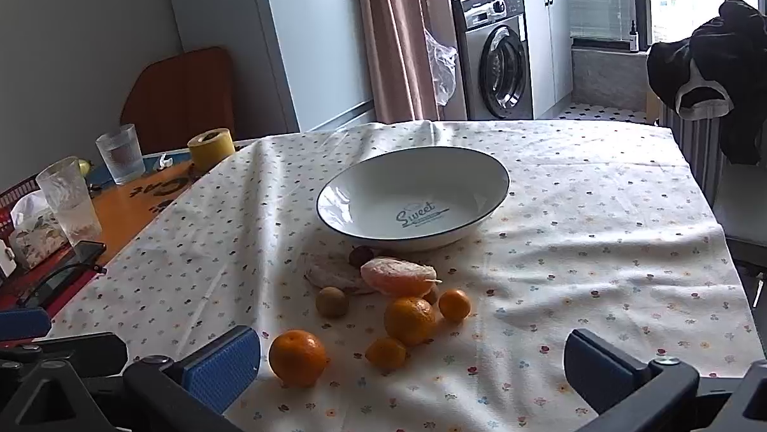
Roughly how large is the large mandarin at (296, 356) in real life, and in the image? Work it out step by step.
Actual size ≈ 4.3 cm
Edges: (279, 335), (316, 381)
Apparent size = √((316 - 279)² + (381 - 335)²) = 59 px
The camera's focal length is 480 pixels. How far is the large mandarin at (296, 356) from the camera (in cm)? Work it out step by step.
Depth = focal length · actual size / apparent size = 480 · 4.3 / 59 = 35.0 cm
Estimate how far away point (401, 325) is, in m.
0.344
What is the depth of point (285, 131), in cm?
134.6
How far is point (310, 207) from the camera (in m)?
0.580
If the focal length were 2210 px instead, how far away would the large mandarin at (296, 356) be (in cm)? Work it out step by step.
Depth = focal length · actual size / apparent size = 2210 · 4.3 / 59 = 161.1 cm
